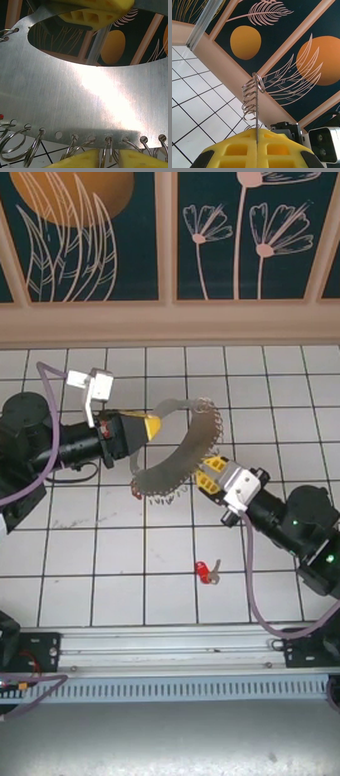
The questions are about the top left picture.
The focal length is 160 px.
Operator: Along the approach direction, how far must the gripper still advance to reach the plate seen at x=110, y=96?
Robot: The plate seen at x=110, y=96: 22 millimetres.
